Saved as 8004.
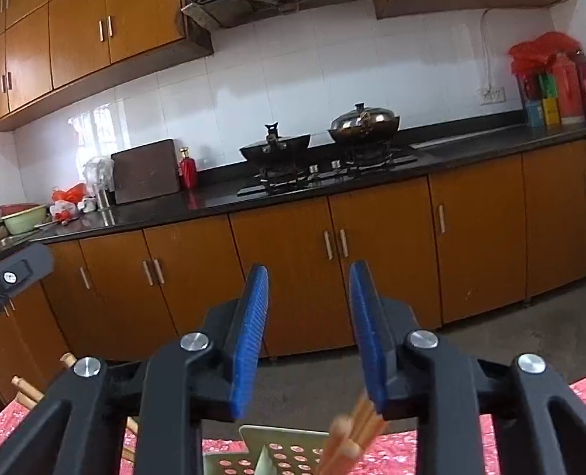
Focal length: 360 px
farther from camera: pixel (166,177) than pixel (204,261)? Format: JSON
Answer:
{"value": true}
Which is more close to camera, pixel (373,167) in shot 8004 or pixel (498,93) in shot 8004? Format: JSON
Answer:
{"value": "pixel (373,167) in shot 8004"}
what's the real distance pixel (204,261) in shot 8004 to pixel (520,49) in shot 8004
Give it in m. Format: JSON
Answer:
{"value_m": 1.89}
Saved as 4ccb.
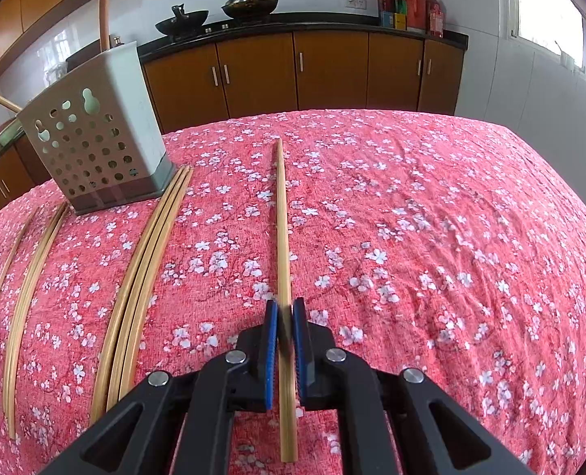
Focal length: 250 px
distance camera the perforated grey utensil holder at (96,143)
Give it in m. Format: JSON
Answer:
{"value_m": 0.15}
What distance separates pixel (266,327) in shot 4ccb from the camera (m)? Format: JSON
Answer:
{"value_m": 0.09}
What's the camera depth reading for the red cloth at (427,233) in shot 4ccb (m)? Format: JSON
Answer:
{"value_m": 0.16}
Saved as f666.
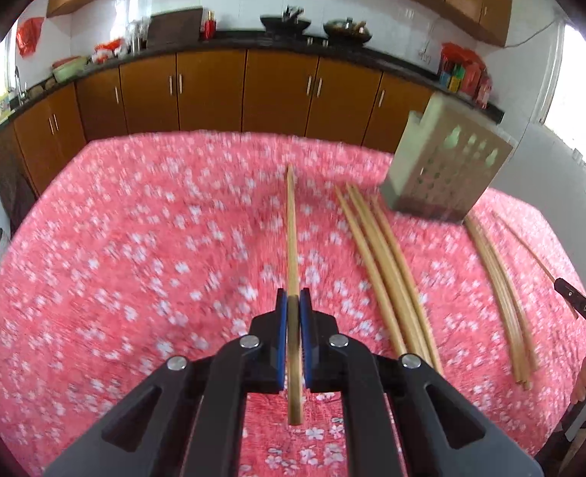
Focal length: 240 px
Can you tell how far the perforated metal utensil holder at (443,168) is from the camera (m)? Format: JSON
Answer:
{"value_m": 0.21}
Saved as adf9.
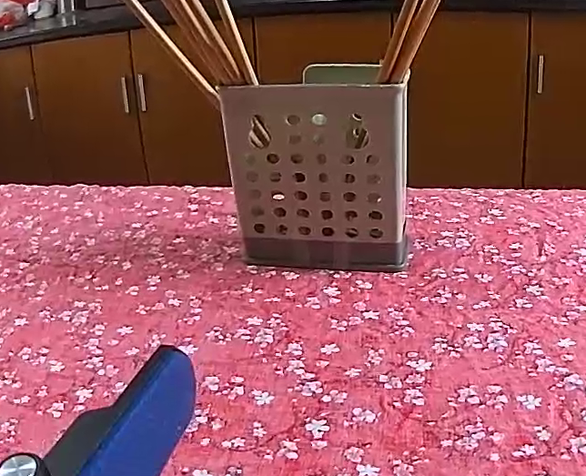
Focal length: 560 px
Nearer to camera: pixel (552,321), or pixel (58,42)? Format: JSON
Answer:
{"value": "pixel (552,321)"}
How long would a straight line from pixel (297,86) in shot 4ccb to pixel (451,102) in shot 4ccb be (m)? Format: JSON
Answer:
{"value_m": 1.11}
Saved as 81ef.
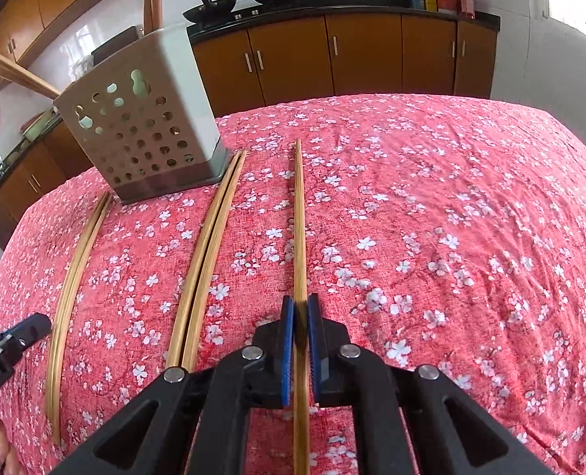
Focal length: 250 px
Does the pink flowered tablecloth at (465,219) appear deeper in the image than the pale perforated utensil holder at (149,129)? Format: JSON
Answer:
{"value": false}
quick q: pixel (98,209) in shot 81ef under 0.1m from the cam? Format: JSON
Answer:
{"value": false}
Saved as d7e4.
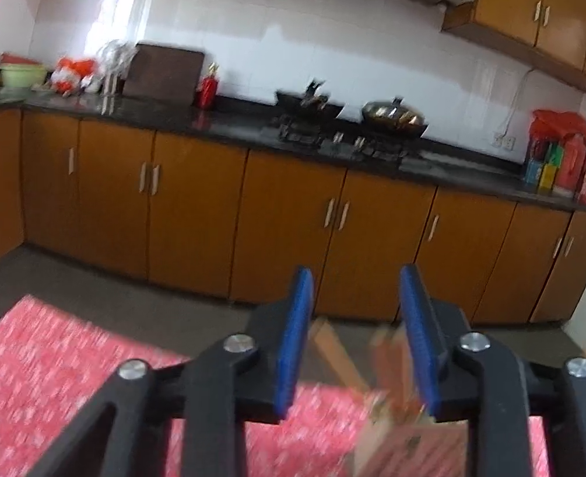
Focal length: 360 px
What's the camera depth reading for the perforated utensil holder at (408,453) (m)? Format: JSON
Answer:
{"value_m": 0.27}
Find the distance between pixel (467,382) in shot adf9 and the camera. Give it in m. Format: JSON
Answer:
{"value_m": 0.30}
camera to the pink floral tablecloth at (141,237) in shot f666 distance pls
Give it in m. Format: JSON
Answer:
{"value_m": 0.18}
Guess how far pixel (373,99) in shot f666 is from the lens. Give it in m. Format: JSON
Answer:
{"value_m": 1.14}
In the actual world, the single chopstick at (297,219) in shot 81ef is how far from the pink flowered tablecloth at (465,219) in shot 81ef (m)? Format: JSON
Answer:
{"value_m": 0.12}
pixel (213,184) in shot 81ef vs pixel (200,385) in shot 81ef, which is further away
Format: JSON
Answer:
{"value": "pixel (213,184) in shot 81ef"}
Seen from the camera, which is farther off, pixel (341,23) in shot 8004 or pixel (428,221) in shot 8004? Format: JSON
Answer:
{"value": "pixel (341,23) in shot 8004"}
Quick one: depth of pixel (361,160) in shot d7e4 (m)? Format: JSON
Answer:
{"value_m": 1.32}
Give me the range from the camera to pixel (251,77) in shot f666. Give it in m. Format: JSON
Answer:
{"value_m": 1.00}
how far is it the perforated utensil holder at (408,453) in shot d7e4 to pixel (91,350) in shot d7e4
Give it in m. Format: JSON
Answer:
{"value_m": 0.39}
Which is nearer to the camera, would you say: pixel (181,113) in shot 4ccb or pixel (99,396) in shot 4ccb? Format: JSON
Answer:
{"value": "pixel (99,396) in shot 4ccb"}
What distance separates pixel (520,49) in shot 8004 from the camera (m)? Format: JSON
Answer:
{"value_m": 1.44}
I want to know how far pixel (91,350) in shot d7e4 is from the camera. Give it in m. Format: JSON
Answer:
{"value_m": 0.40}
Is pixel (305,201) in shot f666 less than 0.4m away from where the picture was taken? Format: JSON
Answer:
{"value": true}
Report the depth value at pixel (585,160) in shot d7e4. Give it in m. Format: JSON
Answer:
{"value_m": 1.42}
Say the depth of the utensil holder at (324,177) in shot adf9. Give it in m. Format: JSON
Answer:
{"value_m": 0.40}
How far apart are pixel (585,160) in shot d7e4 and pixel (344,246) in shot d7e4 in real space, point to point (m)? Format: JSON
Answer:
{"value_m": 1.41}
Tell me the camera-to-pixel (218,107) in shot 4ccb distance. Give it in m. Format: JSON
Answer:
{"value_m": 1.15}
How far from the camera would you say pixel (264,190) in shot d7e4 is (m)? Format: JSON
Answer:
{"value_m": 1.34}
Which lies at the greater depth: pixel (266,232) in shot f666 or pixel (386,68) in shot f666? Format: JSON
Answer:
{"value": "pixel (386,68) in shot f666"}
